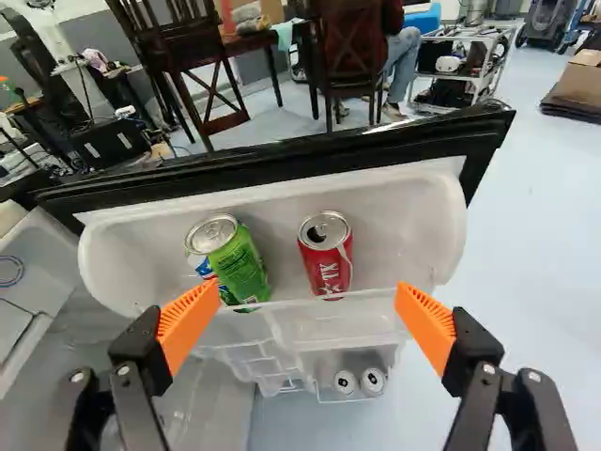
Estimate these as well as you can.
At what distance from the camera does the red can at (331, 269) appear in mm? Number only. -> 224
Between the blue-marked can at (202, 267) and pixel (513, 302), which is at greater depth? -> pixel (513, 302)
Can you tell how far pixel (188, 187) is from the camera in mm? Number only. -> 217
